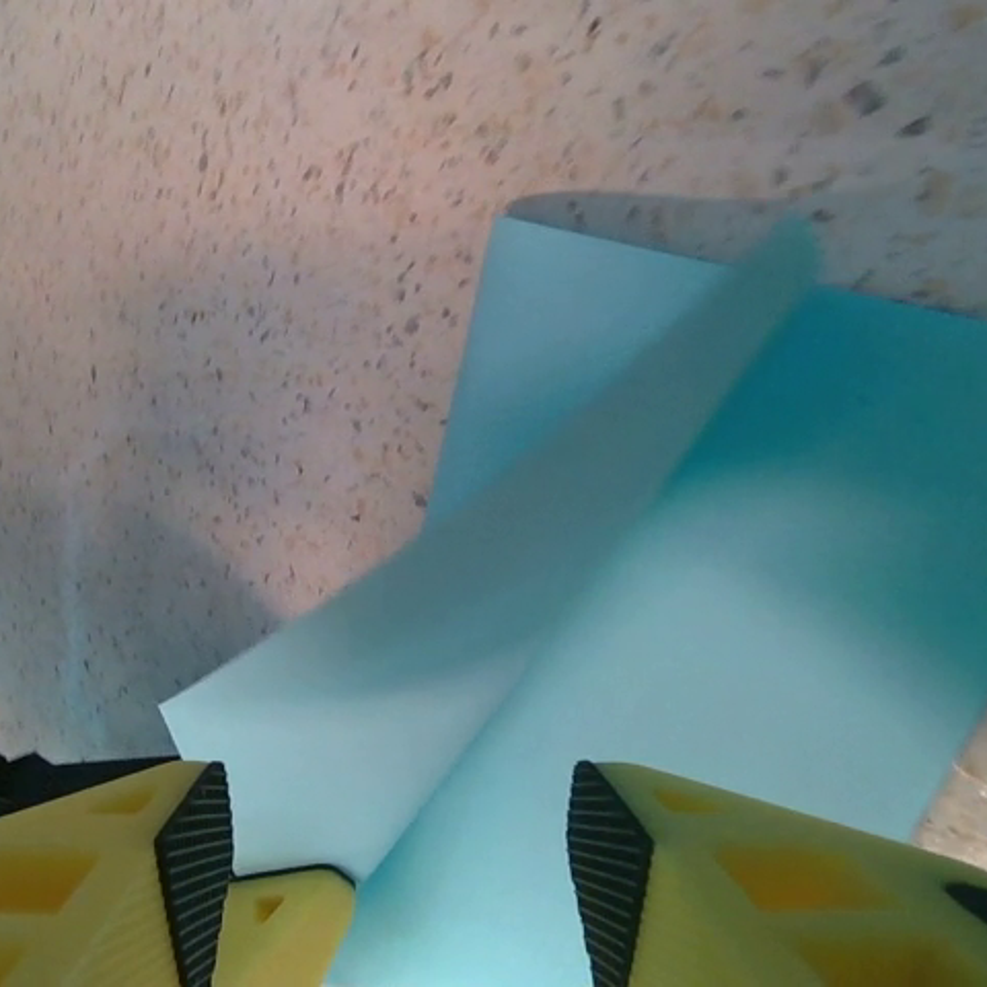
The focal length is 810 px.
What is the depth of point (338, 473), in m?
0.18
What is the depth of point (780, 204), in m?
0.11
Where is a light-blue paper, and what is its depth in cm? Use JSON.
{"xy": [784, 622], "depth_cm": 11.7}
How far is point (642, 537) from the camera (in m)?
0.13
